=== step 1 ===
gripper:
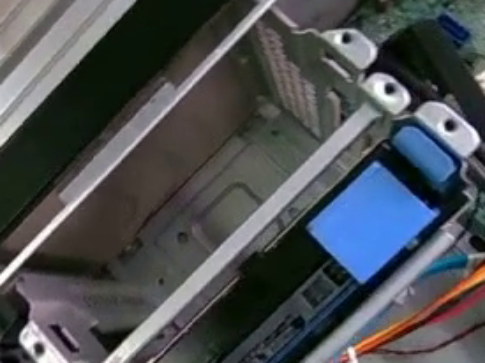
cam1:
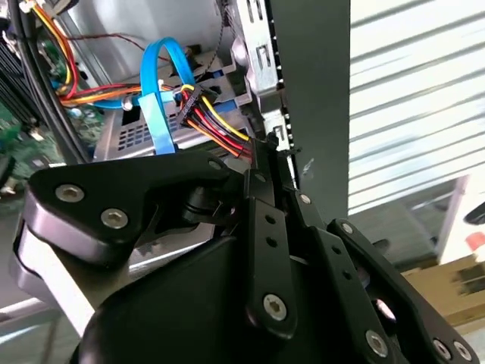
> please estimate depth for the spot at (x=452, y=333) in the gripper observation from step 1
about 0.334 metres
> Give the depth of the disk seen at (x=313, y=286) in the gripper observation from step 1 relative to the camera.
about 0.198 metres
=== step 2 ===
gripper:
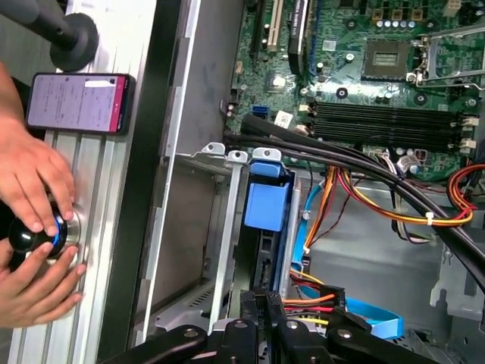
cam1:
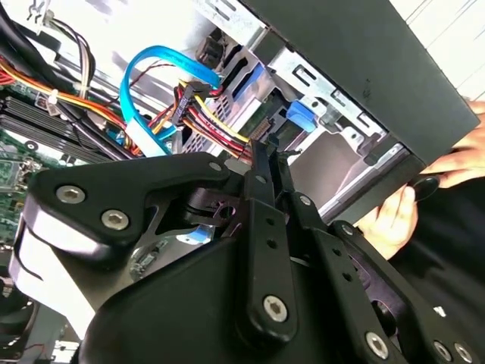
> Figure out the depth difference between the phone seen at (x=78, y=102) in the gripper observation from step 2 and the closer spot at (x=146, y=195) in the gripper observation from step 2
about 0.215 metres
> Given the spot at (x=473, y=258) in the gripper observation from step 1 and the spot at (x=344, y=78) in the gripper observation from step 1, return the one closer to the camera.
the spot at (x=344, y=78) in the gripper observation from step 1
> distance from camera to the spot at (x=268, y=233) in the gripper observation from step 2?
about 0.182 metres
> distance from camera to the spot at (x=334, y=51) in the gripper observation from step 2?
about 0.316 metres
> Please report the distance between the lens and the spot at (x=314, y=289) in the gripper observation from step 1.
about 0.198 metres
